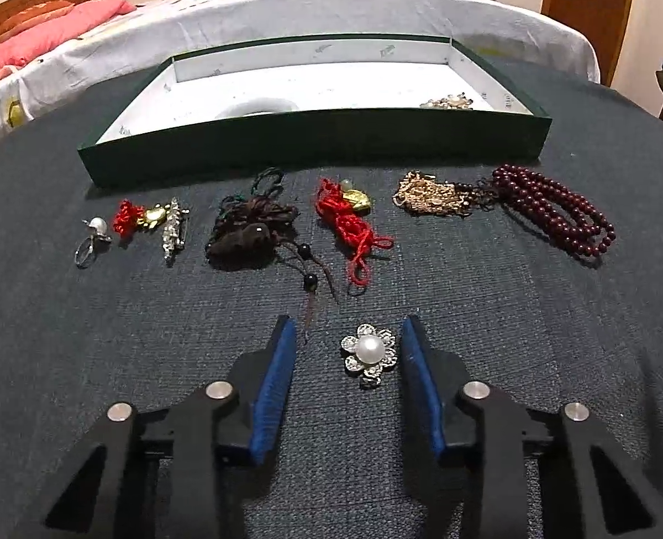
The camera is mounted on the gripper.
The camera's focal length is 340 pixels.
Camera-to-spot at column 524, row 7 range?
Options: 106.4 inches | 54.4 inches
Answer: 54.4 inches
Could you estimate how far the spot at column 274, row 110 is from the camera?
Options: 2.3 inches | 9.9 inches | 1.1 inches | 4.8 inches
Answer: 9.9 inches
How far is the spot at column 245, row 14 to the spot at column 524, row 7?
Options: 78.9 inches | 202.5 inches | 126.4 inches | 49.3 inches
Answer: 78.9 inches
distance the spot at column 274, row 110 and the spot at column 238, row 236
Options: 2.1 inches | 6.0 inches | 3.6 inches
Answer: 6.0 inches
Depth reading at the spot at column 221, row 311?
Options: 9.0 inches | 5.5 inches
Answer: 5.5 inches
